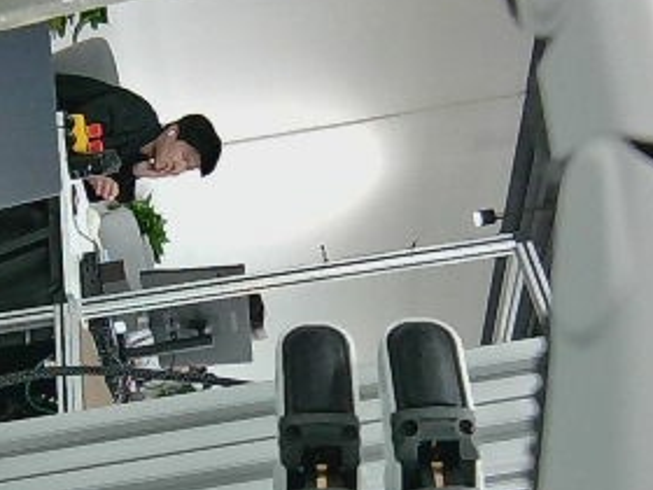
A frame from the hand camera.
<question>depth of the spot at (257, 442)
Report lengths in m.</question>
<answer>0.472 m</answer>
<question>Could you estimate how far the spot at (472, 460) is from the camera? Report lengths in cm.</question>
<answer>22.1 cm</answer>
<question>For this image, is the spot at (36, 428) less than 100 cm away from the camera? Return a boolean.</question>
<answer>True</answer>
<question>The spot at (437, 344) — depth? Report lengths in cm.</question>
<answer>24.1 cm</answer>
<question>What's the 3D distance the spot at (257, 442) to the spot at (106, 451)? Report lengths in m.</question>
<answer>0.067 m</answer>
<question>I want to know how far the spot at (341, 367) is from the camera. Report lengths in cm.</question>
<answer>24.7 cm</answer>
